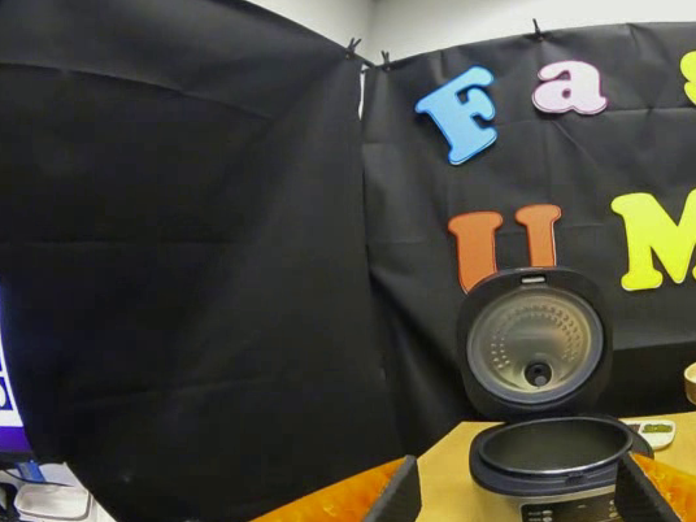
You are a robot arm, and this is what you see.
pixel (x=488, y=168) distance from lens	43.5 inches
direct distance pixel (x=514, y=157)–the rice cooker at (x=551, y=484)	38.8 inches
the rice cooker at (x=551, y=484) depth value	12.9 inches
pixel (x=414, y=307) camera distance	44.8 inches
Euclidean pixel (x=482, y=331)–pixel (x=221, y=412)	26.1 inches
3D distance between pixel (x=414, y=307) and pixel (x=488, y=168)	19.5 inches
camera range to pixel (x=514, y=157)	41.8 inches
